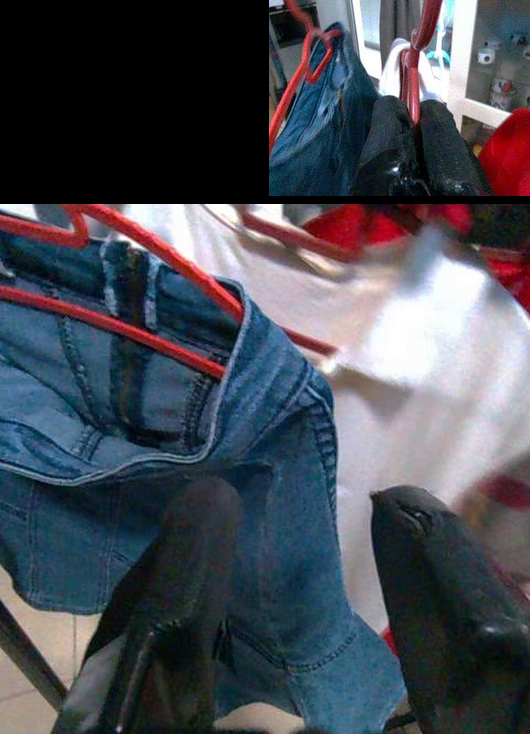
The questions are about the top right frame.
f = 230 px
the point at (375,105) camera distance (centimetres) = 9
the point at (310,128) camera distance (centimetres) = 28
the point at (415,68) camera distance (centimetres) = 9
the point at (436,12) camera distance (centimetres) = 7
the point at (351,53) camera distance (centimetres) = 24
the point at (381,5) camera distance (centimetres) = 106
